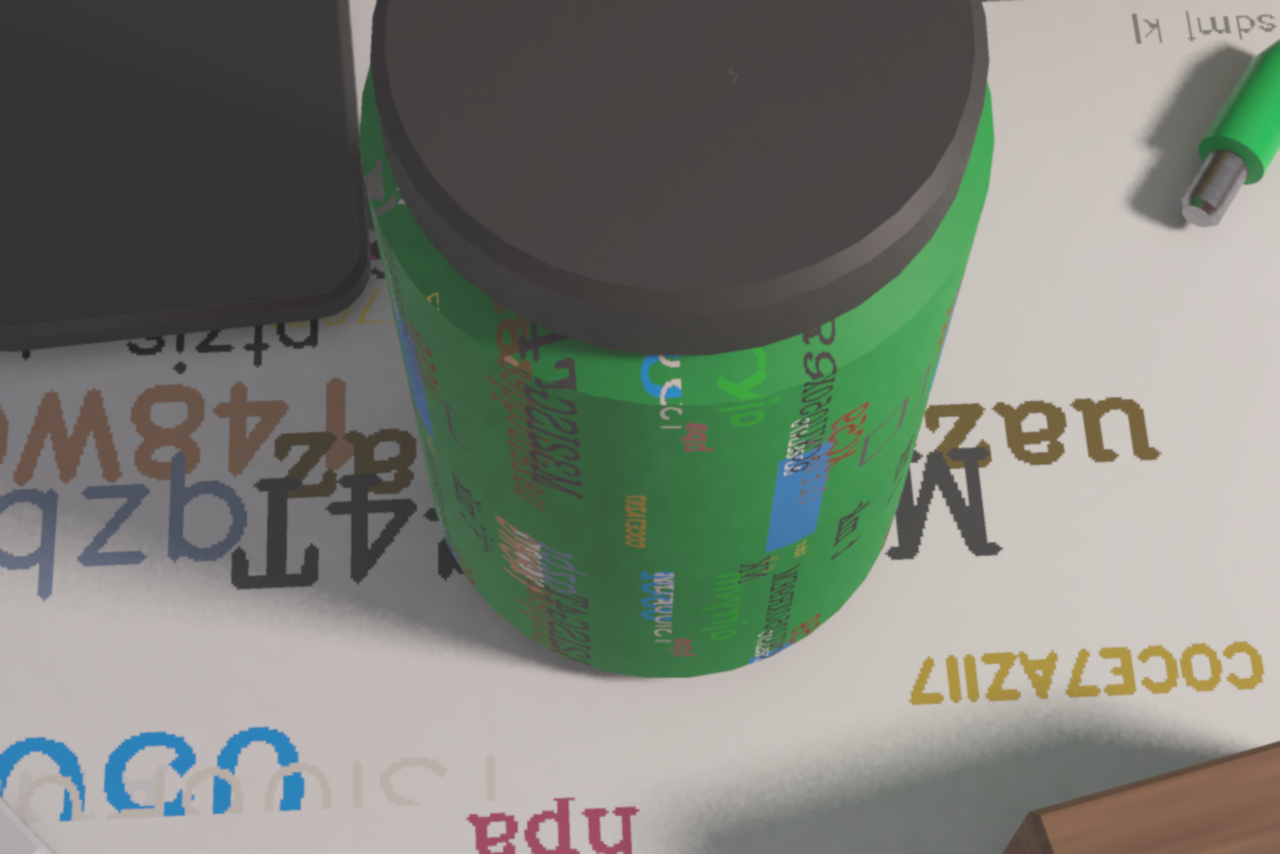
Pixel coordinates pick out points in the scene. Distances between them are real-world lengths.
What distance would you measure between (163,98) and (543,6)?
162 millimetres

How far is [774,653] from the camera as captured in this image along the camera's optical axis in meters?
0.373

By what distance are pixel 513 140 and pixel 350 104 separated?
0.158 m

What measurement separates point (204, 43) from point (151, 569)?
0.336 ft

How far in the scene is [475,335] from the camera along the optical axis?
27.6 cm

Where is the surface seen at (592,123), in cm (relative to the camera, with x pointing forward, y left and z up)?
(26.6, 0.6, 3.6)

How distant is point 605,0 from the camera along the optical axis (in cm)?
27.3

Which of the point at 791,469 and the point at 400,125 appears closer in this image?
the point at 400,125

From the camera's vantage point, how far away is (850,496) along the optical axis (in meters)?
0.324

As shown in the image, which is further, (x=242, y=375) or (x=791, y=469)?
(x=242, y=375)

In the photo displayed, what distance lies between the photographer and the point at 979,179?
28.4 cm

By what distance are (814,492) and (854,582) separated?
6.3 centimetres

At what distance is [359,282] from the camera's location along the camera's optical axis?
402 mm

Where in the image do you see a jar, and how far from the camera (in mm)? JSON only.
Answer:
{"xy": [673, 297], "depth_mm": 257}

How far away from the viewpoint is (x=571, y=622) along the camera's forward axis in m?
0.355

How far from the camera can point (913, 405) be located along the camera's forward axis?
0.316 meters

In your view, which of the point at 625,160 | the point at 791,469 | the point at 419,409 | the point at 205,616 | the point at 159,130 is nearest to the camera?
the point at 625,160

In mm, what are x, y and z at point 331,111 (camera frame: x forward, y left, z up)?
(414, 57, 58)
